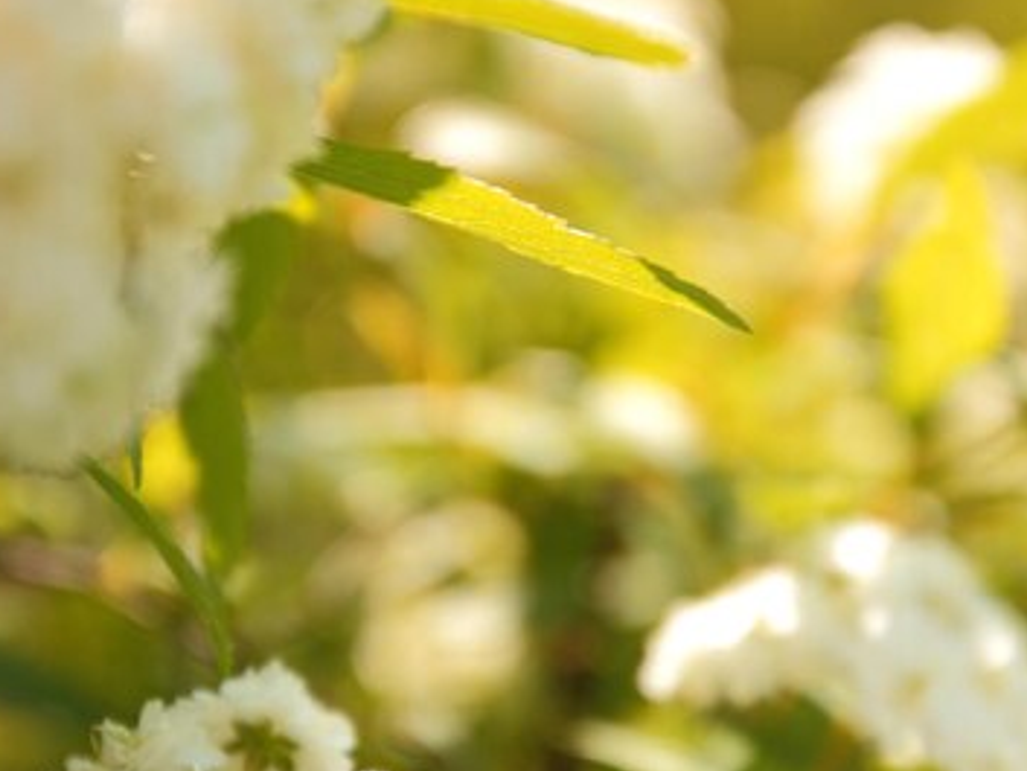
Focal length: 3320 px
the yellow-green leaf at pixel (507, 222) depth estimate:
30.2 centimetres
